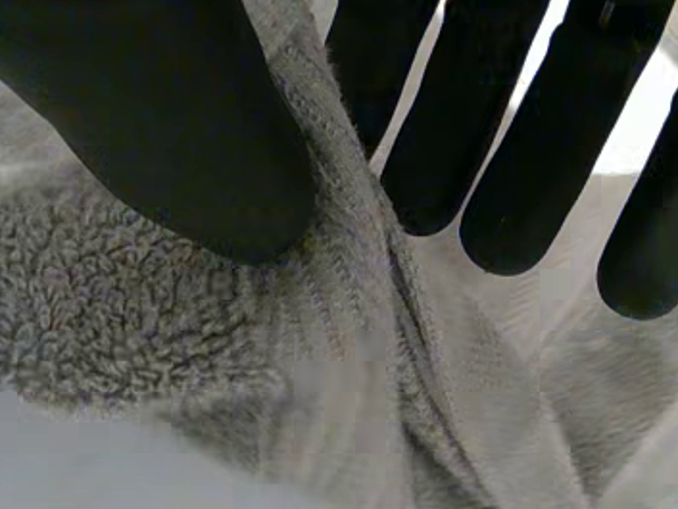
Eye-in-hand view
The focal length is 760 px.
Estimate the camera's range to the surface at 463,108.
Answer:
approx. 136 millimetres
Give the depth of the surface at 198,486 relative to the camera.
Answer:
approx. 192 millimetres
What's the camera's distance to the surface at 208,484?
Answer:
approx. 194 millimetres
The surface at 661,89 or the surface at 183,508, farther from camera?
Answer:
the surface at 661,89
